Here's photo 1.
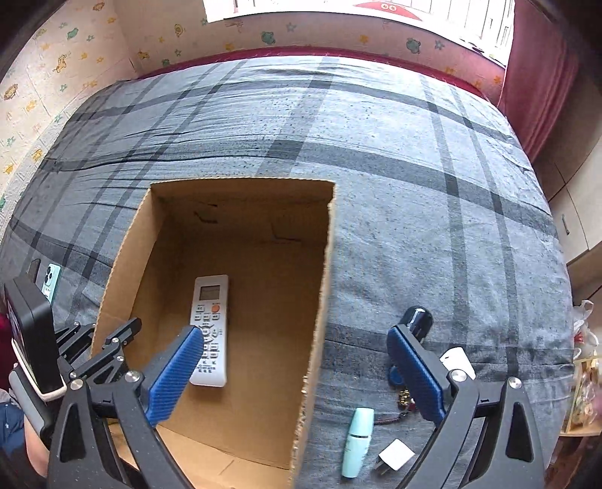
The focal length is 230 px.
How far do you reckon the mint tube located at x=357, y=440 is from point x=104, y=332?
Looks like 28.4 cm.

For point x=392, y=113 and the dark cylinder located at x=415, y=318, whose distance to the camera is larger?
Looks like point x=392, y=113.

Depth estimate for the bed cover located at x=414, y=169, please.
It's 34.7 cm away.

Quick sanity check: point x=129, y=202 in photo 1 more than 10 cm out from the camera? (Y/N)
Y.

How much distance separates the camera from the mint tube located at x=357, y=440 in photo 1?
The camera is 18.2 cm from the mint tube located at x=357, y=440 in photo 1.

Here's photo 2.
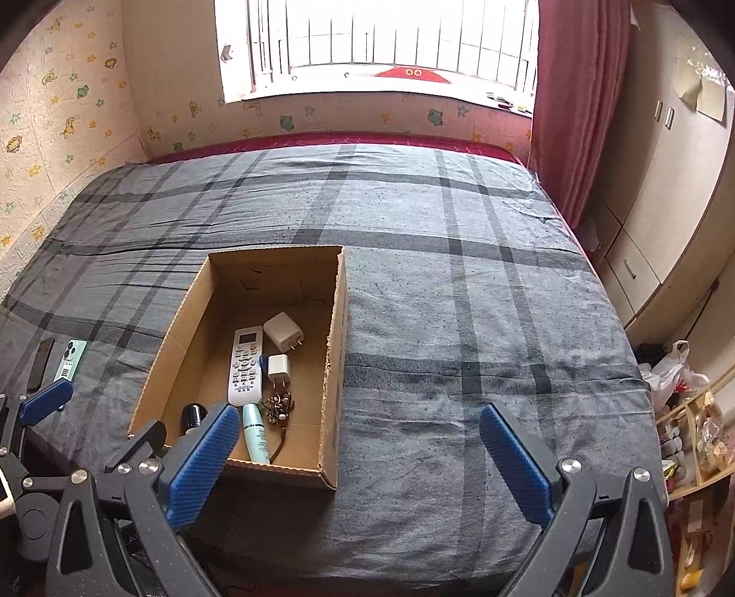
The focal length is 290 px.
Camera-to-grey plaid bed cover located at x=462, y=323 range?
It's roughly 44.4 cm from the lens.

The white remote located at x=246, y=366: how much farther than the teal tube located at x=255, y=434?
It's 7.0 cm farther away.

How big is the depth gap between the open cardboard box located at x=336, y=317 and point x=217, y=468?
About 23.7 cm.

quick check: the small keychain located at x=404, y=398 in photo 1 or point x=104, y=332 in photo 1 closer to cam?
Point x=104, y=332 in photo 1 is the nearer one.

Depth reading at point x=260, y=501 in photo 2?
26.2 cm or so.

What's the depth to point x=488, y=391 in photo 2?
Looks like 36.3 cm.

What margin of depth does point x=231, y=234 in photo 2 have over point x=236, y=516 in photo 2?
My estimate is 38.3 cm.

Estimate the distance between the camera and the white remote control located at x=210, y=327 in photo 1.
It's 24.3 cm away.

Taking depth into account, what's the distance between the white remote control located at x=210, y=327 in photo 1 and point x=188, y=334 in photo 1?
Somewhere around 15.2 cm.

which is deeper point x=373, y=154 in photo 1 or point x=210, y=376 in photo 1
Point x=373, y=154 in photo 1 is the farther one.

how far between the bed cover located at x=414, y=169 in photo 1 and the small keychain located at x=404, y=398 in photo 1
~35.7 cm

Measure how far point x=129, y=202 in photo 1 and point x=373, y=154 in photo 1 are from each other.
Close to 47.6 cm.

